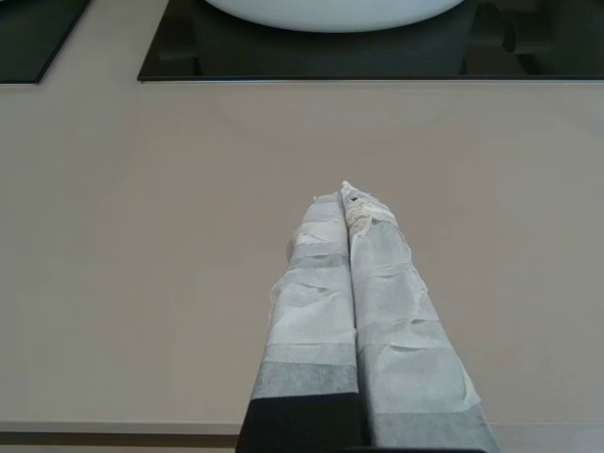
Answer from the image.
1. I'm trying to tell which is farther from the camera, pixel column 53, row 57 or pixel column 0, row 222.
Pixel column 53, row 57
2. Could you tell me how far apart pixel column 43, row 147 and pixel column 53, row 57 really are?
About 11.7 centimeters
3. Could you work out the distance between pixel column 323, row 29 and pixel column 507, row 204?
About 21.2 centimeters
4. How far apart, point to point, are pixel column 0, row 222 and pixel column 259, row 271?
About 16.7 centimeters
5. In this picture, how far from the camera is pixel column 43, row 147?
About 33.6 centimeters
